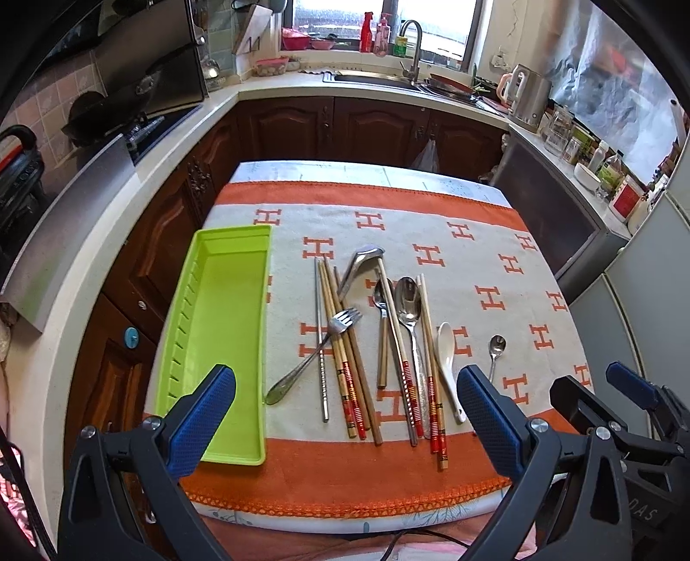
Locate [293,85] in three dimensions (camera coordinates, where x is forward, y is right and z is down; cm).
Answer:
(72.3, -17.9, -74.3)

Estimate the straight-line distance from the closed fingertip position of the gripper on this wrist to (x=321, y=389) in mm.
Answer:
170

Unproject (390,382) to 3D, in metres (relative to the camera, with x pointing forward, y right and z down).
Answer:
(0.292, 0.054, 0.104)

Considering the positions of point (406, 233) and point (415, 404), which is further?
point (406, 233)

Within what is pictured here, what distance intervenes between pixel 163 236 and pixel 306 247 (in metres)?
0.334

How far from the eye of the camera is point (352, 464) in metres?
0.236

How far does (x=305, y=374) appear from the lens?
0.953 ft

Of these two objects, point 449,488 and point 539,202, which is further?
point 539,202

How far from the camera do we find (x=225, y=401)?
0.098 metres

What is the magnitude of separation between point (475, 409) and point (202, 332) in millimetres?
317

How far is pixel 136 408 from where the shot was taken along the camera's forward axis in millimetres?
332

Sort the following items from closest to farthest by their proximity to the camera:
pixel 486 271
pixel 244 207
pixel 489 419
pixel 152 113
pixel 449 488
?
pixel 489 419 < pixel 449 488 < pixel 486 271 < pixel 244 207 < pixel 152 113

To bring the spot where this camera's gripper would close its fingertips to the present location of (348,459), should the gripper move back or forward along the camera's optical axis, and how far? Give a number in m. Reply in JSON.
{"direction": "forward", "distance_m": 0.109}

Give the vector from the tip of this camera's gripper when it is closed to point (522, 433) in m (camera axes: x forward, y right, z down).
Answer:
(-0.070, 0.057, 0.010)

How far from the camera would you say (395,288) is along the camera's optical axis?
1.131 feet

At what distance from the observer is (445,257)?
1.359ft

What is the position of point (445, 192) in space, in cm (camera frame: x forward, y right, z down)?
(53.9, 23.0, -22.7)

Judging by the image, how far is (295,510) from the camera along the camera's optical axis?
200 mm

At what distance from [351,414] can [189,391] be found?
0.189 metres

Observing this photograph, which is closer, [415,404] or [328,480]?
[328,480]

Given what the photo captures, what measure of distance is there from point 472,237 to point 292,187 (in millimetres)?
363

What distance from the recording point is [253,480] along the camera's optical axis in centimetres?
21.4

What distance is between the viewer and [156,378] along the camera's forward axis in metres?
0.262

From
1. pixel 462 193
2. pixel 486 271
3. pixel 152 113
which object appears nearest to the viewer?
pixel 486 271

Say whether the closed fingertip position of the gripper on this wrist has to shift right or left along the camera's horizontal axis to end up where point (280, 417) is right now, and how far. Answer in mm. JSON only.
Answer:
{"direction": "left", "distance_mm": 67}

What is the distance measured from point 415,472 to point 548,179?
97.1cm

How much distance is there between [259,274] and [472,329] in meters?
0.311
